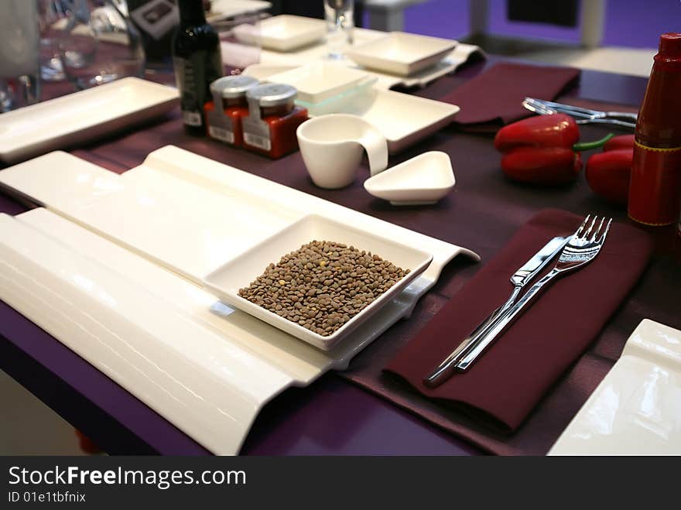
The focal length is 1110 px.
- est. length of the square white bowl at (x=293, y=242) (centimetres): 17
- physical length of the pile of lentils (centimetres): 12
- the maroon cloth napkin at (x=530, y=333) depth value (centimetres): 78
- camera-to-silver knife at (x=499, y=311) distance (centimetres): 80
